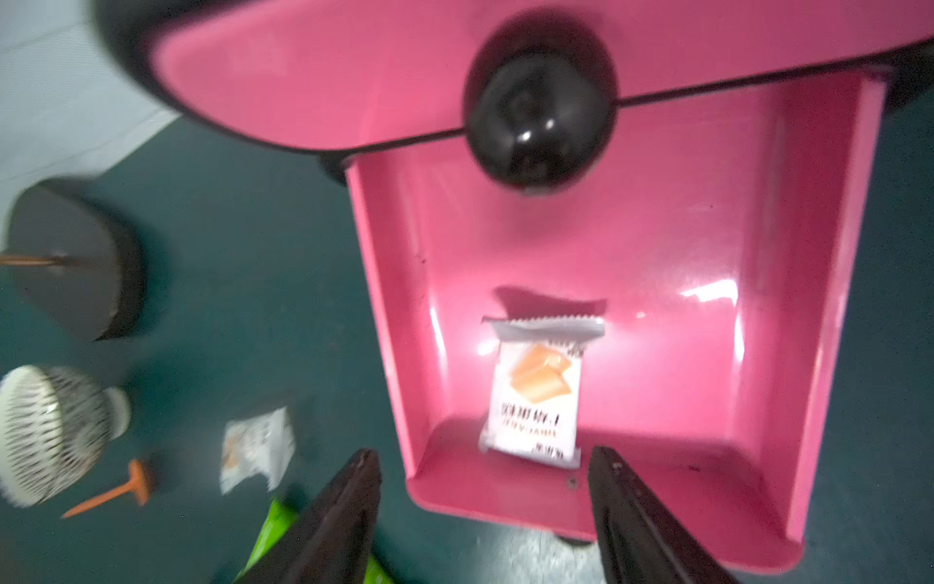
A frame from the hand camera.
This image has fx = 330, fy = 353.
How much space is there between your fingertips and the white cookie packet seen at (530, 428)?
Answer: Estimated at 0.08 m.
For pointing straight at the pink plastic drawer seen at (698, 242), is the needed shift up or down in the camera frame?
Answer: Up, toward the pink plastic drawer.
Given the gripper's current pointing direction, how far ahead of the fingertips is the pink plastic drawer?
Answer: The pink plastic drawer: 0.07 m.
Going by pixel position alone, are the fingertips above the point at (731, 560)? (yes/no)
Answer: Yes.
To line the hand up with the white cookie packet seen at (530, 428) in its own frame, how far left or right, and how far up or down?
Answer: The gripper should go 0.03 m right and 0.05 m down.
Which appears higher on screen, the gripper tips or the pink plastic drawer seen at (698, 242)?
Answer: In the photo, the pink plastic drawer seen at (698, 242) appears higher than the gripper tips.
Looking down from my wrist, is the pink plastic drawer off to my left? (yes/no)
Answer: No.
